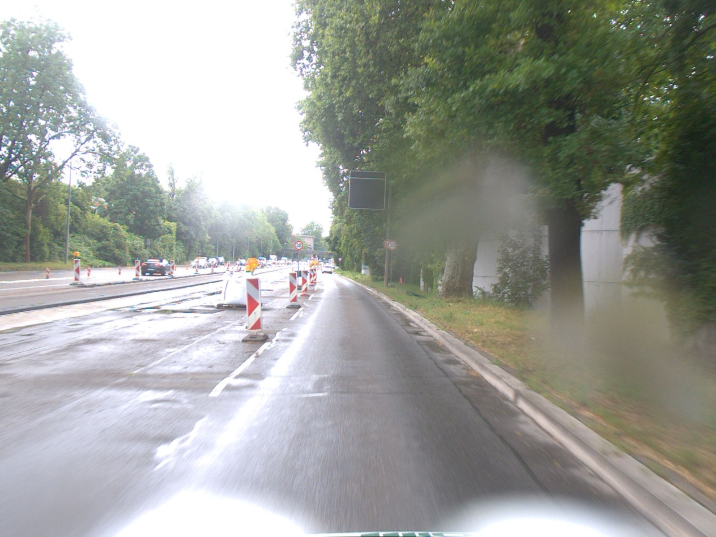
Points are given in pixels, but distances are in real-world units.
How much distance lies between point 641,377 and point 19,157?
171 feet

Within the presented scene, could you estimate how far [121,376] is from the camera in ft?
32.4

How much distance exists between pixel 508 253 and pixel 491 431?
20.5m

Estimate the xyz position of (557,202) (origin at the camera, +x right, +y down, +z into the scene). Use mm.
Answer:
(3303, -1048, 11875)

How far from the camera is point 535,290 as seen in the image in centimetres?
2549

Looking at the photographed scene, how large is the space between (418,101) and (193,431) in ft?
31.2

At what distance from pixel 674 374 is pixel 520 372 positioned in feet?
8.09

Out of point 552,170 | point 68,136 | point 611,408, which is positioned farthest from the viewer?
point 68,136

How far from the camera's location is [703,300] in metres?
13.4

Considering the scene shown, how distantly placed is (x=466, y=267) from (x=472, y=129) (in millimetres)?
14396

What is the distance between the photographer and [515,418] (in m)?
7.31

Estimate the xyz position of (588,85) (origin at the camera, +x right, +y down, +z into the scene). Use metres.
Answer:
(4.16, -3.14, 12.87)

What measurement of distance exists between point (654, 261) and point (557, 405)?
36.6 feet

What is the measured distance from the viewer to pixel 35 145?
56454 millimetres

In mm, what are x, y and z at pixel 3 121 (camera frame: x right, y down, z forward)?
(-26261, -10435, 54400)

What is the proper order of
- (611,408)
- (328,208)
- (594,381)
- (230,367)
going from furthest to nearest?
(328,208), (230,367), (594,381), (611,408)

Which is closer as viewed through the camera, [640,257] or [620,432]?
[620,432]

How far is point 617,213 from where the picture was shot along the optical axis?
21.5m

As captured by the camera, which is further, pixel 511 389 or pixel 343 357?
pixel 343 357

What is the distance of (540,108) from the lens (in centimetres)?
1207

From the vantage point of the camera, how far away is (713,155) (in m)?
12.5

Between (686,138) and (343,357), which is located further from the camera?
(686,138)

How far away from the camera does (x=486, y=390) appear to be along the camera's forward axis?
29.4ft
